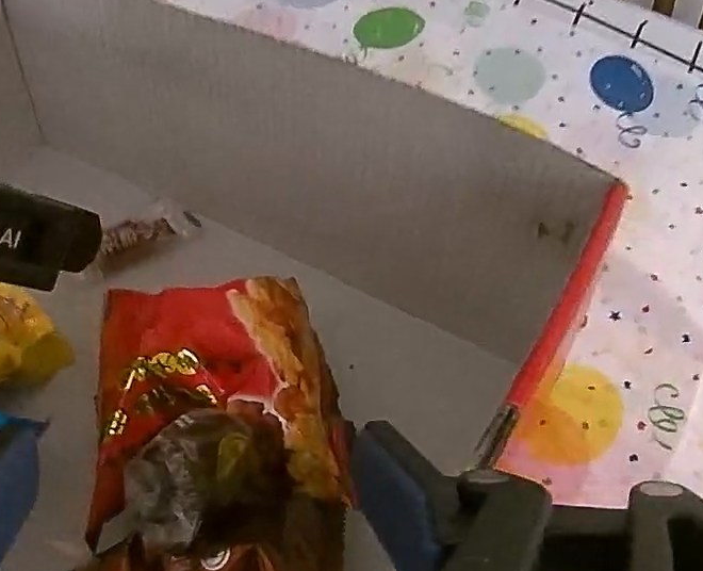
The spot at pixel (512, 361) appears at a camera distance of 31 cm.
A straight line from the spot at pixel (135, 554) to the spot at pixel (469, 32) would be 35 cm long.
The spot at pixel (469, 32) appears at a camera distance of 45 cm.
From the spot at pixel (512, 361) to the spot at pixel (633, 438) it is 6 cm.
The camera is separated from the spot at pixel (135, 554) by 21 cm.
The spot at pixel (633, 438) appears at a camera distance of 29 cm.
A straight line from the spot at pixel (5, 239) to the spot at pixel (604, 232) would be 16 cm long.
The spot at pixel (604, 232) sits 22 cm from the camera.
